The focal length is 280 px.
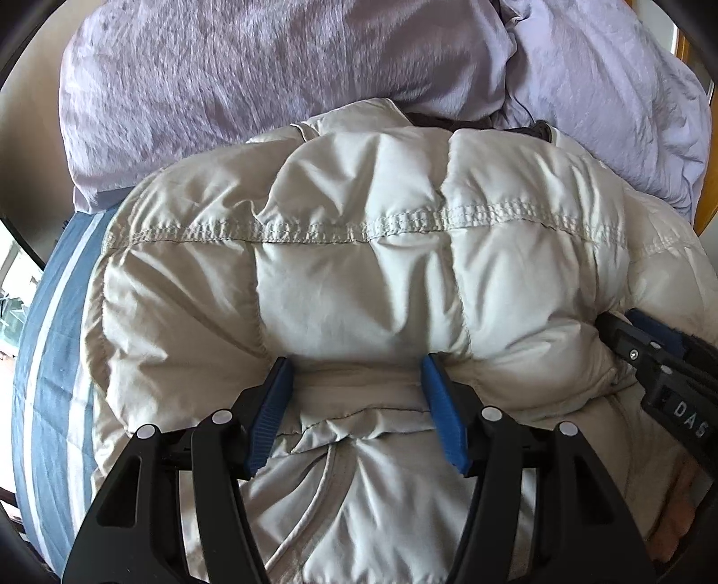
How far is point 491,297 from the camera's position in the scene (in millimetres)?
109

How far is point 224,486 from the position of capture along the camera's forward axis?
0.048 metres

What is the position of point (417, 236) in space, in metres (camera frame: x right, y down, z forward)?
(0.025, -0.024, 0.118)

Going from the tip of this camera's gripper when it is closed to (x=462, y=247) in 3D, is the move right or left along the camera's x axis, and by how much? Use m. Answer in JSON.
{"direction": "right", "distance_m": 0.045}

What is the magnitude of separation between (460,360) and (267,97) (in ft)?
0.863

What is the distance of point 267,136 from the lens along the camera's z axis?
0.228 m

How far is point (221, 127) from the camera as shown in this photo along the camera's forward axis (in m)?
0.218

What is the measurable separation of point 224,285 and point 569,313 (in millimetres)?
161

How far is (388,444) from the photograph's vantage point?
0.339 feet

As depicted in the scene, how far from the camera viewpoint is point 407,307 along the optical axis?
11.4 cm

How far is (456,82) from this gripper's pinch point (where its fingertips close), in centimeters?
28.3

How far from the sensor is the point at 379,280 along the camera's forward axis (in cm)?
11.8

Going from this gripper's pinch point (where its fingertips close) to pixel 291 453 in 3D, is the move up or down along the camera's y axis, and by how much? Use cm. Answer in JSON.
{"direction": "down", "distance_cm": 3.5}

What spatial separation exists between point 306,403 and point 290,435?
16 millimetres

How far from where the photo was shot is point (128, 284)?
10.6 cm

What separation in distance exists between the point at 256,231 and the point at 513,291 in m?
0.119

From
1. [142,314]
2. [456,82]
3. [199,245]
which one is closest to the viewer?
[142,314]

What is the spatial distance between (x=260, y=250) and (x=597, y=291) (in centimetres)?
17.4

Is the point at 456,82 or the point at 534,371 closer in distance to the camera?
the point at 534,371

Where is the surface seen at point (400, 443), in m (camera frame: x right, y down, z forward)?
(0.017, 0.064, 0.104)

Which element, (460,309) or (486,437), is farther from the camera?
(460,309)

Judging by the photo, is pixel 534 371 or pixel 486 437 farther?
pixel 534 371

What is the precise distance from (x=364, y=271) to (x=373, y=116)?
0.595 feet

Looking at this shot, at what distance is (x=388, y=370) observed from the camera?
0.125 meters

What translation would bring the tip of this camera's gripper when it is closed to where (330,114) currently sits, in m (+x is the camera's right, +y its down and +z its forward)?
(-0.028, -0.200, 0.092)

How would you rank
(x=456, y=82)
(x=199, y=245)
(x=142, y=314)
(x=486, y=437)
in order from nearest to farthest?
1. (x=486, y=437)
2. (x=142, y=314)
3. (x=199, y=245)
4. (x=456, y=82)

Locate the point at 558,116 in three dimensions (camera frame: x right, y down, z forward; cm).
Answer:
(23.4, -20.5, 21.3)
